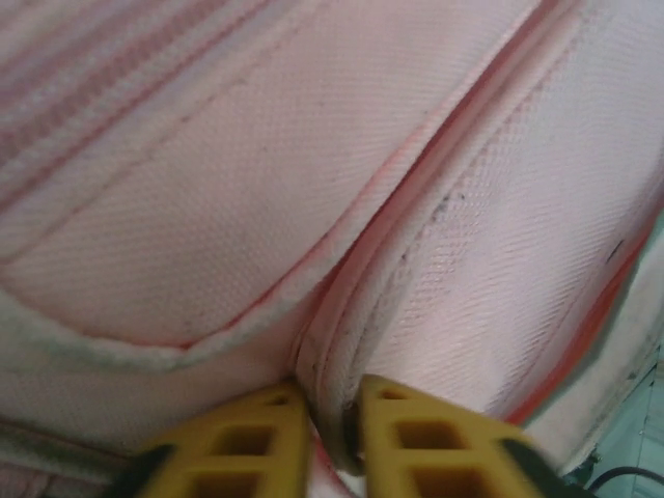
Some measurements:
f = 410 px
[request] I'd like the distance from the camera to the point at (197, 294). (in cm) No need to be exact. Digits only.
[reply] 6
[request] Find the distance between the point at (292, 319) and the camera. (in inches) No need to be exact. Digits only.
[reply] 3
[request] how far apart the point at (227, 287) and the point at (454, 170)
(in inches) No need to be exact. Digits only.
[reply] 2
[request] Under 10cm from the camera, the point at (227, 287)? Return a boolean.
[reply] True
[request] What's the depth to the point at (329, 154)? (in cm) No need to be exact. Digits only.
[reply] 7
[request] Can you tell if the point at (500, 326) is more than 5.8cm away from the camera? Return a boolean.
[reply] True
